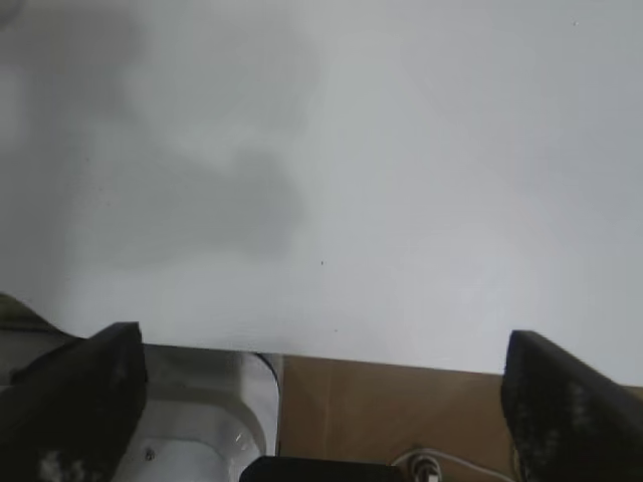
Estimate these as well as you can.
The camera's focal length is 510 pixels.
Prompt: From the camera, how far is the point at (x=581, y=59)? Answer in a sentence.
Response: Its depth is about 30.2 centimeters.

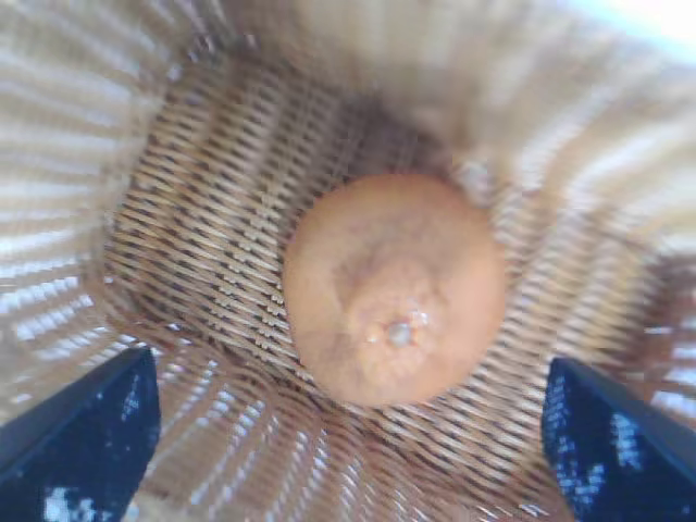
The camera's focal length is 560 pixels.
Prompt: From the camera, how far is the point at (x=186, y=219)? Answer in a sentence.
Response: Its depth is about 21.8 centimeters.

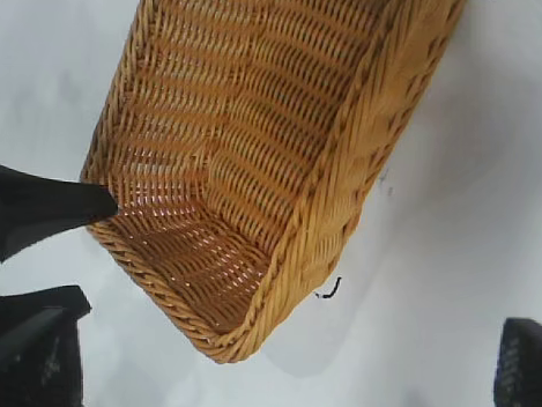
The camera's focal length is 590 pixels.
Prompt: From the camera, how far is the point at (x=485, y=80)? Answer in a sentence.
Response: Its depth is about 30.6 centimeters.

